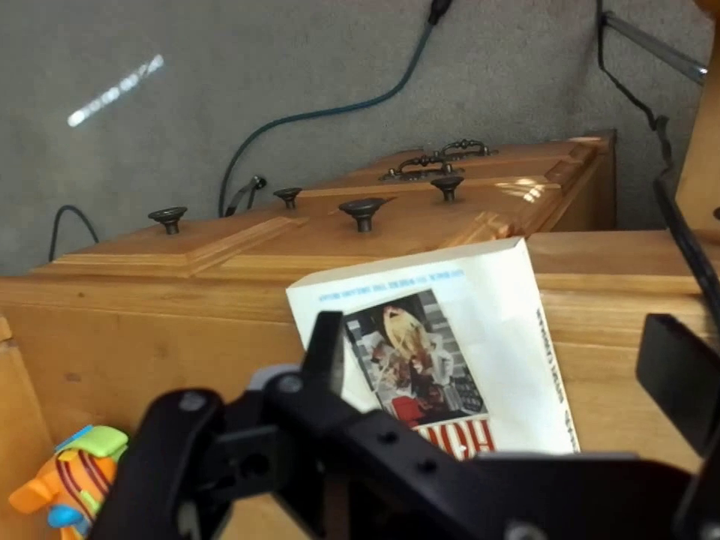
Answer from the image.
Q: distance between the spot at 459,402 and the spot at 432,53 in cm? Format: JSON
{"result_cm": 86.4}

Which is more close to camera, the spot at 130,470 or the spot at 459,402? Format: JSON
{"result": "spot at 130,470"}

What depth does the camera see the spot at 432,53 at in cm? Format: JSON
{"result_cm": 96.4}

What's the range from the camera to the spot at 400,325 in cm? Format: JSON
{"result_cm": 22.2}

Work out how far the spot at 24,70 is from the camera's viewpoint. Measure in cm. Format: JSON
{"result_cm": 155.9}

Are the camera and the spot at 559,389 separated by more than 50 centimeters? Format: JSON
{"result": false}

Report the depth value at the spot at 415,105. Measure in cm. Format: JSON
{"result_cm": 101.1}

